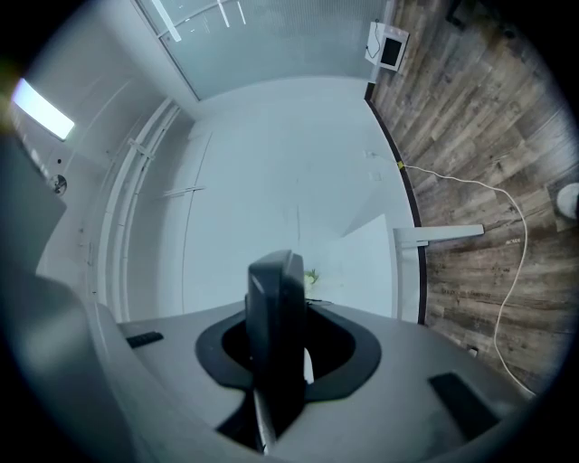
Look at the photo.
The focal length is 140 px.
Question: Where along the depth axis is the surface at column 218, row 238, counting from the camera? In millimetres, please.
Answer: 1142 millimetres.

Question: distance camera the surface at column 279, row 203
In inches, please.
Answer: 44.8 inches.

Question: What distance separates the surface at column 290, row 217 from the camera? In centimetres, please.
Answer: 109.9 centimetres.

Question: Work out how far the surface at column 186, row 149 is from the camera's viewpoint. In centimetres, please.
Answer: 154.9 centimetres.

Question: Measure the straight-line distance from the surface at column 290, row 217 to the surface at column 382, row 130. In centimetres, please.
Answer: 151.4 centimetres.

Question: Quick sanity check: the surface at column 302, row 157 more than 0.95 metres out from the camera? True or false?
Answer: True.

